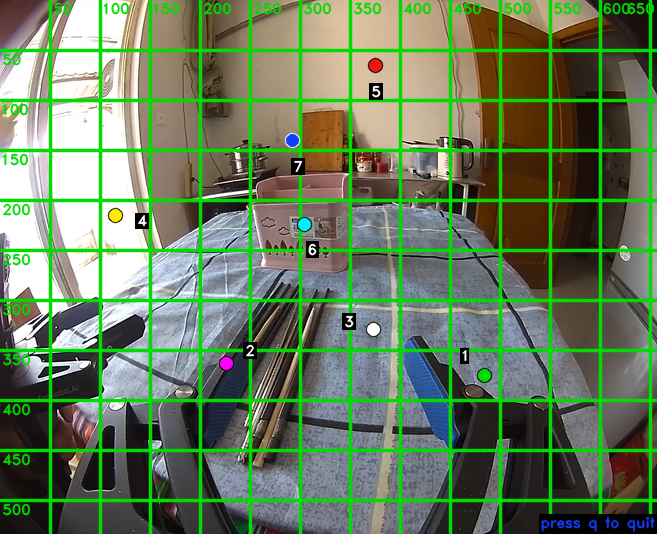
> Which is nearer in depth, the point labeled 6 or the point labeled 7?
The point labeled 6
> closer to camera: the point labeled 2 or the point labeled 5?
The point labeled 2
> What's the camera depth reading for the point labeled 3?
26.7 cm
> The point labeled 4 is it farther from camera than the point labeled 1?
Yes
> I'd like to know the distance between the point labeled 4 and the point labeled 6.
171.9 cm
